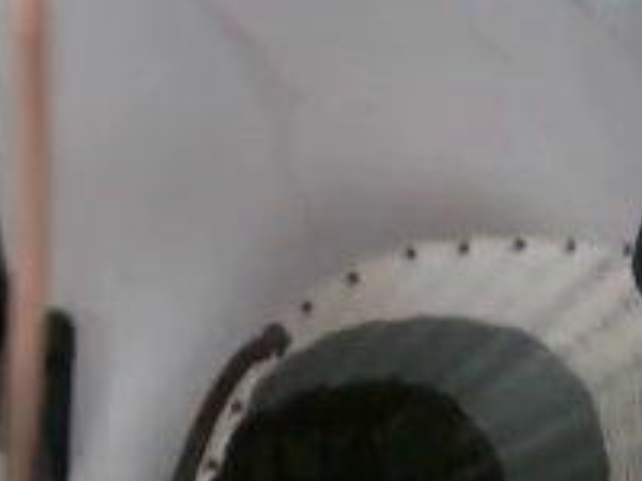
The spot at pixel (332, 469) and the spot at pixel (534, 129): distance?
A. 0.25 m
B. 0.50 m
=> B
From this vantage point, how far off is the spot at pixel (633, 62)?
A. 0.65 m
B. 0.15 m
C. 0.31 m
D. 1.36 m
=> D
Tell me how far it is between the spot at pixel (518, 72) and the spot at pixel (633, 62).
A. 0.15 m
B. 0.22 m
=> A
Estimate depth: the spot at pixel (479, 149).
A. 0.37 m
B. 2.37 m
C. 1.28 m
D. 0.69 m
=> C
